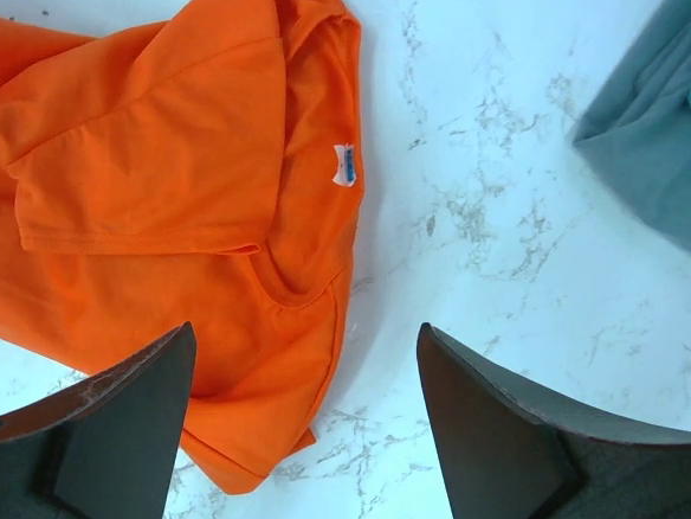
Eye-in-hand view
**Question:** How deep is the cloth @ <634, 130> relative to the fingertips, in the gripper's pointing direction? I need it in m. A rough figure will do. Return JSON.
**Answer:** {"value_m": 0.15}

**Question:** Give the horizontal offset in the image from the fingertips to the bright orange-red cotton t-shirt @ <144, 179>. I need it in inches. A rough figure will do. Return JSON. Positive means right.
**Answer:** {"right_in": -4}

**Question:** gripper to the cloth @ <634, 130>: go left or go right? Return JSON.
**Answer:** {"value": "right"}

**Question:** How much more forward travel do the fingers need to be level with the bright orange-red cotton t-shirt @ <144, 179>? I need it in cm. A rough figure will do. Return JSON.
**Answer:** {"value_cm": 15}

